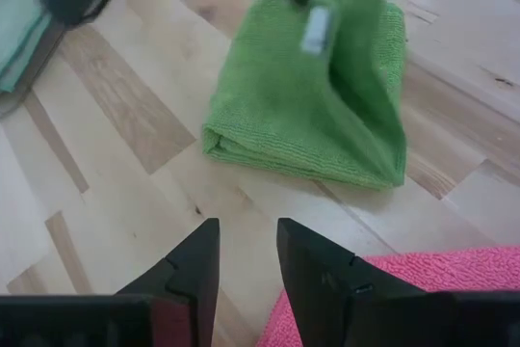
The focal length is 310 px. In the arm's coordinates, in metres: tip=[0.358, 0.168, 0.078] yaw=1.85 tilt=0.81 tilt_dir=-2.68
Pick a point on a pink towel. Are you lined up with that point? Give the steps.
Pink towel: pixel (485, 269)
Where the gripper would land if lowered straight down: (264, 268)
Gap right in the picture ≈ 0.112 m
Gap up in the picture ≈ -0.006 m
Picture right, in the arm's axes = (cos(yaw), sin(yaw)) = (cos(1.85), sin(1.85)) = (-0.276, 0.961)
Picture up, in the arm's axes = (-sin(yaw), cos(yaw)) = (-0.961, -0.276)
Move = gap right × picture right + gap up × picture up = 0.112 × (-0.276, 0.961) + (-0.006) × (-0.961, -0.276) = (-0.025, 0.109) m
Goal = tip + move = (0.358, 0.168) + (-0.025, 0.109) = (0.333, 0.277) m
Distance to move = √((-0.025)² + 0.109²) = 0.112 m
Lined up (within 0.02 m)? 0.112 ≥ 0.02, so no
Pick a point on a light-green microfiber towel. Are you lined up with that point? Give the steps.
Light-green microfiber towel: pixel (304, 121)
Where the gripper would land if lowered straight down: (264, 268)
Gap right in the picture ≈ 0.032 m
Gap up in the picture ≈ 0.087 m
Picture right, in the arm's axes = (cos(yaw), sin(yaw)) = (cos(1.85), sin(1.85)) = (-0.276, 0.961)
Picture up, in the arm's axes = (-sin(yaw), cos(yaw)) = (-0.961, -0.276)
Move = gap right × picture right + gap up × picture up = 0.032 × (-0.276, 0.961) + 0.087 × (-0.961, -0.276) = (-0.092, 0.007) m
Goal = tip + move = (0.358, 0.168) + (-0.092, 0.007) = (0.266, 0.175) m
Distance to move = √((-0.092)² + 0.007²) = 0.092 m
Lined up (within 0.02 m)? 0.092 ≥ 0.02, so no
